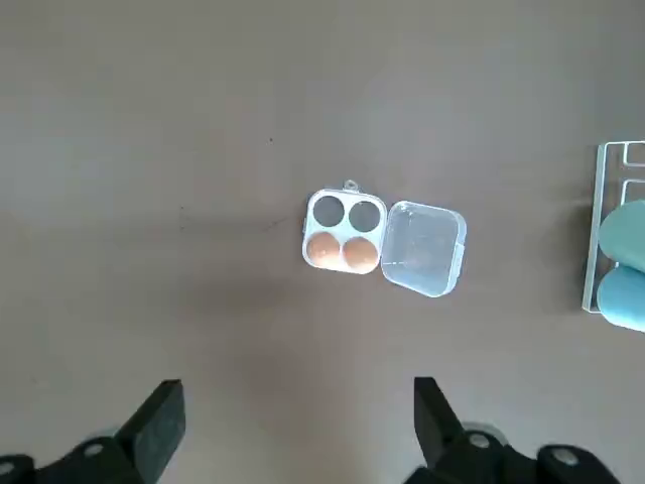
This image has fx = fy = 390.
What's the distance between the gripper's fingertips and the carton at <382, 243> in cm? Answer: 36.1 centimeters
